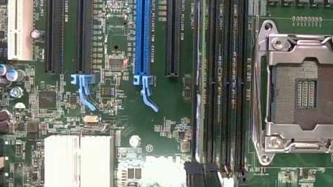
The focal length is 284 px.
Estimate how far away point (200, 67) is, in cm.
19.9
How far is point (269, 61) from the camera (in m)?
0.195
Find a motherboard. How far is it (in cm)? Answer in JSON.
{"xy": [126, 123], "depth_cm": 20.0}
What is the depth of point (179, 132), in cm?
20.1
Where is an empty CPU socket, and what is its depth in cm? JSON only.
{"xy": [311, 93], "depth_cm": 20.1}
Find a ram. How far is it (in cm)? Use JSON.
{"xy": [202, 66], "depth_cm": 19.7}
